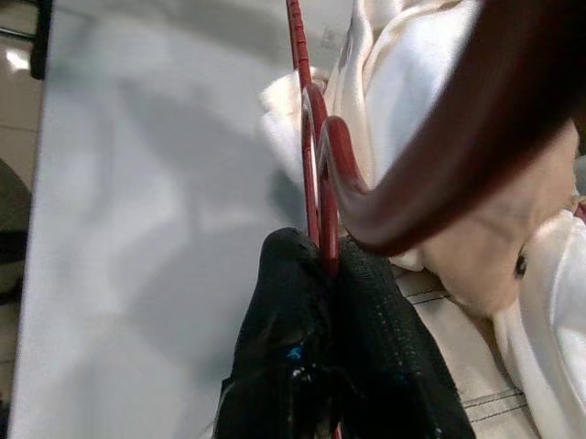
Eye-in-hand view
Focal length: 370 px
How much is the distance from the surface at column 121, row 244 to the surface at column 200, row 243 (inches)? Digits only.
2
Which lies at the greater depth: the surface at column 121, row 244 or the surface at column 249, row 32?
surface at column 249, row 32
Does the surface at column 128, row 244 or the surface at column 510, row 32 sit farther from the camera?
surface at column 128, row 244
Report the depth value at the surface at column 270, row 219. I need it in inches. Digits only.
11
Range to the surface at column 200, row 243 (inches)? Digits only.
10
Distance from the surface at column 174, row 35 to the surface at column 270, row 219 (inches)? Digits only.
7
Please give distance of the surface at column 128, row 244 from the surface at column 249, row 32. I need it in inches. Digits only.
10
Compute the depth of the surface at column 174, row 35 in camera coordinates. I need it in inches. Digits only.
13
